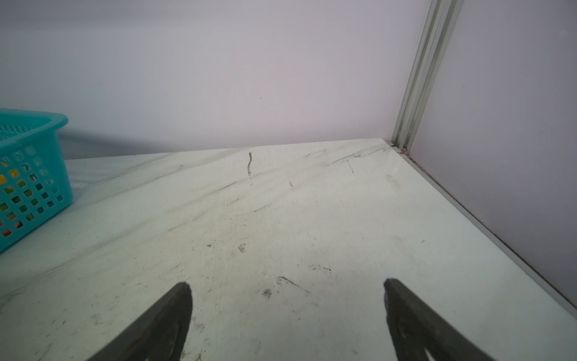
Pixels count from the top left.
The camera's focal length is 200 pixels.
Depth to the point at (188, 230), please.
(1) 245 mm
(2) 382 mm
1
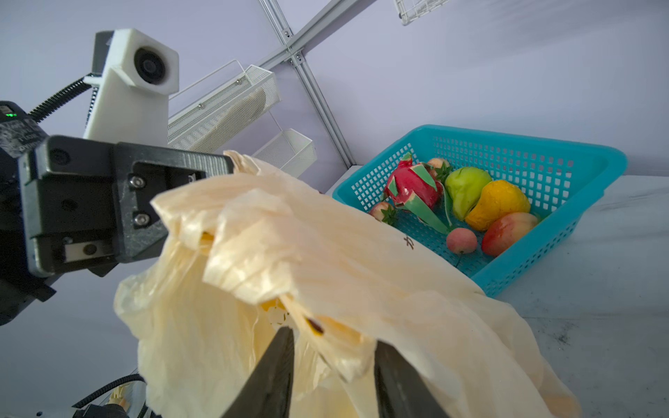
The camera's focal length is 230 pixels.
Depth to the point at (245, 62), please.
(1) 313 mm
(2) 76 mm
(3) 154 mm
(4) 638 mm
4
